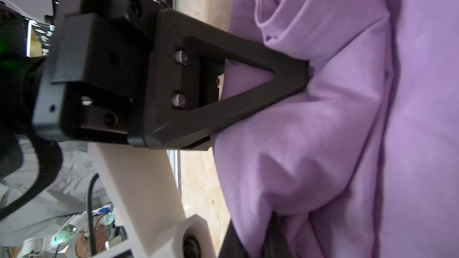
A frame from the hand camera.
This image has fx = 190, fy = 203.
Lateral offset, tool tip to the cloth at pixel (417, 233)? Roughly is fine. Probably 6 cm to the right.
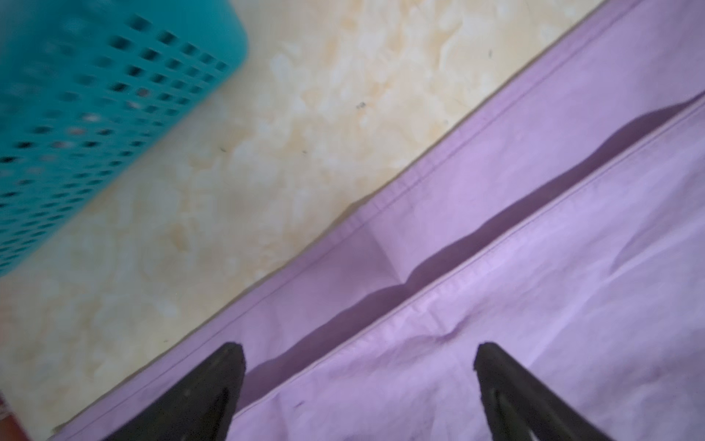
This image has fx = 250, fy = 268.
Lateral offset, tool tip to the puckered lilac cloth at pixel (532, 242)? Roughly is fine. Probably 10 cm to the right.
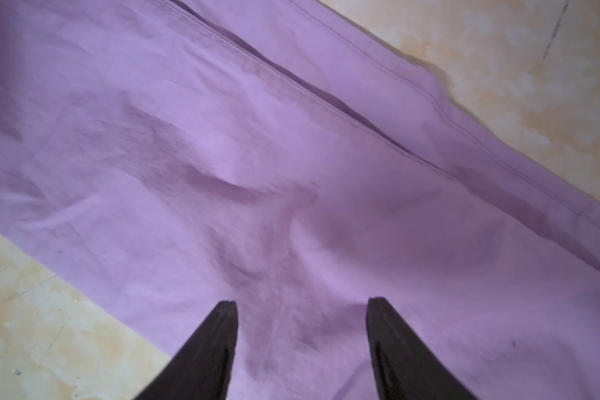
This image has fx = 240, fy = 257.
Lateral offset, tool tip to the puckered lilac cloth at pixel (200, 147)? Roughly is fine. Probably 6 cm to the left.
